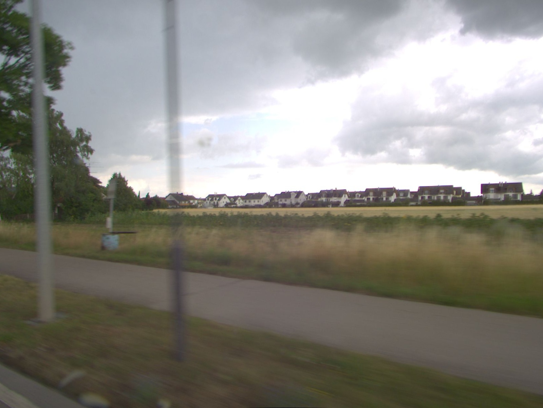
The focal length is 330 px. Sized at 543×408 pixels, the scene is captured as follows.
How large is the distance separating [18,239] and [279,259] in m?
15.7

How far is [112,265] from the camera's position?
10.1 meters

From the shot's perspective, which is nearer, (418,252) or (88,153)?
(418,252)

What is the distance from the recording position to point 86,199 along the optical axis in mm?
49655

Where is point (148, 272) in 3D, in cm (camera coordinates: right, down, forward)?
(-320, 173, 881)

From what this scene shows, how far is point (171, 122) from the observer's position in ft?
10.4

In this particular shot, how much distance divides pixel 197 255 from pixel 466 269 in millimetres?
7084

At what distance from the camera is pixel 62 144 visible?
156ft

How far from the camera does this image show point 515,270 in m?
5.87

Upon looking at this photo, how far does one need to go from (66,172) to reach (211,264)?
154ft

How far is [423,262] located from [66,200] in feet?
175

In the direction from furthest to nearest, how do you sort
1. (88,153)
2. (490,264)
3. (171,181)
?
(88,153), (490,264), (171,181)

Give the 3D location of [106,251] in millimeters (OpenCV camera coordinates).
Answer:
(-5945, 1655, 12245)

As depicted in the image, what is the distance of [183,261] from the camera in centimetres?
961

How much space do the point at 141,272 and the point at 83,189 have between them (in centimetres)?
4934

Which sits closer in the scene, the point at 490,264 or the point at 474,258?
the point at 490,264

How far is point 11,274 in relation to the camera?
858cm

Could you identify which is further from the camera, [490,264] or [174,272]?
[174,272]

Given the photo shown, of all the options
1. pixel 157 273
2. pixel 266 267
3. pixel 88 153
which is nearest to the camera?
pixel 266 267

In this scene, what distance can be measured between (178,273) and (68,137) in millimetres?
47093

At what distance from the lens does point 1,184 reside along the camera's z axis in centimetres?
4585

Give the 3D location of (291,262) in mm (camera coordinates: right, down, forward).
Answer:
(487, 1346, 7920)

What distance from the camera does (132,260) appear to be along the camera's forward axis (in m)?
10.6
